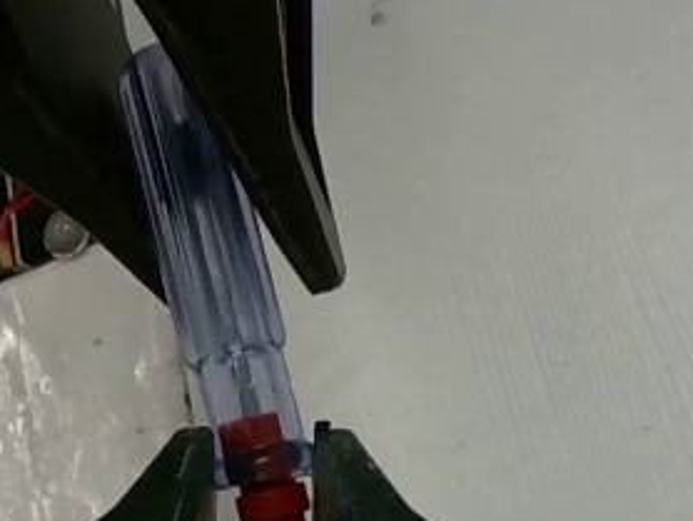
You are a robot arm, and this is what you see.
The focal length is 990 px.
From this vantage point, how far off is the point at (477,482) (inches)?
16.0 in
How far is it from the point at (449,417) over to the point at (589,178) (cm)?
11.7 cm
